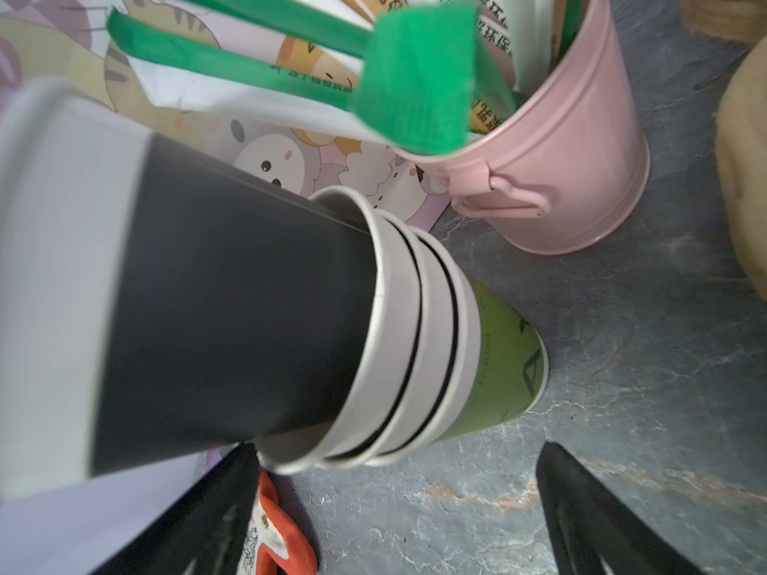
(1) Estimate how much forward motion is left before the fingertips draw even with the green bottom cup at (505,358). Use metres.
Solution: 0.04 metres.
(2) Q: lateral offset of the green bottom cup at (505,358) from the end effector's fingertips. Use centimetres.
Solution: Right: 4 centimetres.
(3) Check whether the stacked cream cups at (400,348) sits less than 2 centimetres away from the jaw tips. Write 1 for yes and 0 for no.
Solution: 0
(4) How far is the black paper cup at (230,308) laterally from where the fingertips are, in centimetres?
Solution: Left: 3 centimetres.
